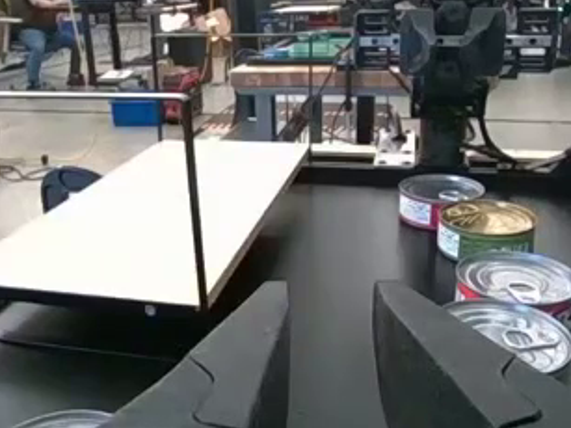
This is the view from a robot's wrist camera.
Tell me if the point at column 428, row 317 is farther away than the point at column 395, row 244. no
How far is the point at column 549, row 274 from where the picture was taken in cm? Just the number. 42.5
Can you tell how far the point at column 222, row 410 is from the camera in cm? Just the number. 6.1
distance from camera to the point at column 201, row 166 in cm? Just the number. 66.6
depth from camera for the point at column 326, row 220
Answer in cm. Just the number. 62.4
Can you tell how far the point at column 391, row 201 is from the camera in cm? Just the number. 67.2
